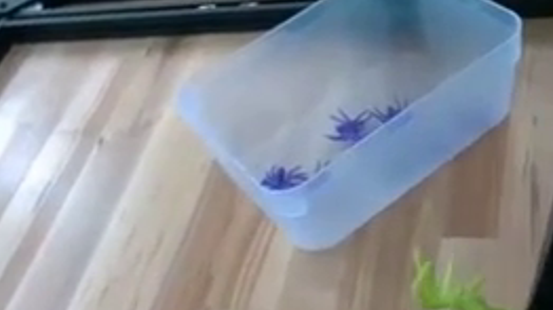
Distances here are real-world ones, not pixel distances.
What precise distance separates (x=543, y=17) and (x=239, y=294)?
0.985 ft

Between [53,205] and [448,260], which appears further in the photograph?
[53,205]

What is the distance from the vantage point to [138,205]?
48.1 cm

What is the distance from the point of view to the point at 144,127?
0.539 meters

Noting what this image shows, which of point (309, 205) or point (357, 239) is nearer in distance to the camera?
point (309, 205)

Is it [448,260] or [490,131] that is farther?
[490,131]

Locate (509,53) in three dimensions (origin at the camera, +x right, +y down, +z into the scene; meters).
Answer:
(0.137, -0.060, 0.395)

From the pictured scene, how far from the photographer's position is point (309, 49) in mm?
486

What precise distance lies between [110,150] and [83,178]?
0.029 meters

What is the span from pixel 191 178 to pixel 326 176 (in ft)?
0.480

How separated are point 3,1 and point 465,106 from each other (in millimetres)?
471

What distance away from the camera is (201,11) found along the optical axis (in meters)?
0.596

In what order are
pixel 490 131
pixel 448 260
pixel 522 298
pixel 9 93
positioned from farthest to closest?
pixel 9 93
pixel 490 131
pixel 448 260
pixel 522 298

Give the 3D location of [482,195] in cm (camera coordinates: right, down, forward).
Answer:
(12.4, 2.3, 40.0)

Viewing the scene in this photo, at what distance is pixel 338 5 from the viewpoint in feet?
1.579

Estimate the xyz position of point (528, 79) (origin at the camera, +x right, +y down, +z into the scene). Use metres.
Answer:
(0.172, -0.053, 0.457)

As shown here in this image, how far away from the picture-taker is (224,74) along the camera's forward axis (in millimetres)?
450

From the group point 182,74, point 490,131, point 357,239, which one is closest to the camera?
point 357,239

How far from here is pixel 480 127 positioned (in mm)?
425

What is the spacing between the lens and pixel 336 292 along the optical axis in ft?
1.256

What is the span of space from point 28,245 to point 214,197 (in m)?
0.130

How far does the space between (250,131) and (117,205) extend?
103 mm

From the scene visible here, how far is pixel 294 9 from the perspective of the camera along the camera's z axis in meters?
0.562
